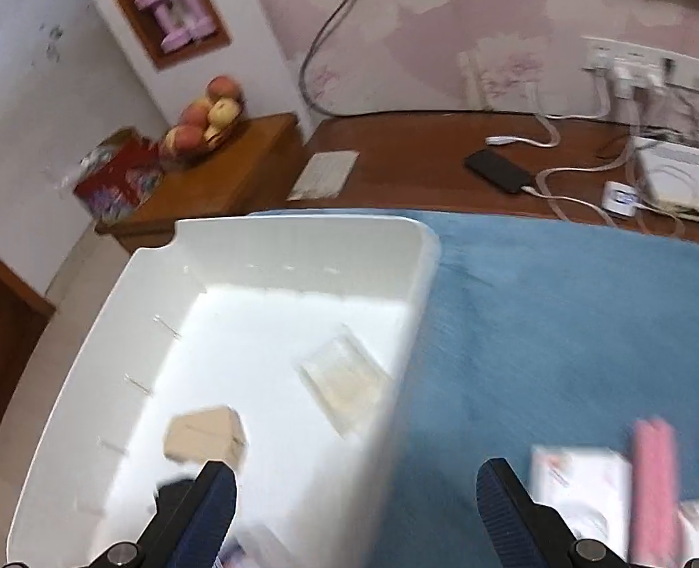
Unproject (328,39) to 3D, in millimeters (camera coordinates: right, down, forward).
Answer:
(-55, -636, 953)

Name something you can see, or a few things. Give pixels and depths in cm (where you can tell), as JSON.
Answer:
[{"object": "clear lidded box", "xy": [345, 383]}, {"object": "white bin", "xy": [79, 393], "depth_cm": 26.7}, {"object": "pink bar", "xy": [652, 489], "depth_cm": 16.8}, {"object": "tan block", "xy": [205, 435], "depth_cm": 26.4}, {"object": "wooden desk", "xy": [420, 161], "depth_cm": 92.1}]

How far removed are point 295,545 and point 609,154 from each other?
37.15 inches

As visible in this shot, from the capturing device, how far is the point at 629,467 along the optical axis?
0.18 m

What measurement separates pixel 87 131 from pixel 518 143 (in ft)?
6.83

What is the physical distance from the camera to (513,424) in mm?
237

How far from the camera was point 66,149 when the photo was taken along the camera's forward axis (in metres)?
1.74

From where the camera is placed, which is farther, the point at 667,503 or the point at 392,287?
the point at 392,287

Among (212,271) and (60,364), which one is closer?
(212,271)

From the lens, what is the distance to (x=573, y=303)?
0.28 metres

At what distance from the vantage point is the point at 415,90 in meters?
1.01

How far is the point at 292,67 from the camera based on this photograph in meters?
1.05

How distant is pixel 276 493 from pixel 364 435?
0.07m

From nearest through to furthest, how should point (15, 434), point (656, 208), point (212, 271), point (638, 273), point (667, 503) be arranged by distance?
point (667, 503) < point (638, 273) < point (212, 271) < point (656, 208) < point (15, 434)

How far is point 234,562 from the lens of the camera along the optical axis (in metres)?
0.20

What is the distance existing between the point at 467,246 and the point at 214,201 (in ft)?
2.17

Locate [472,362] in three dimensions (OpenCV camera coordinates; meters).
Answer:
(0.083, 0.052, 0.272)

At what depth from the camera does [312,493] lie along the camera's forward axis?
0.25 metres
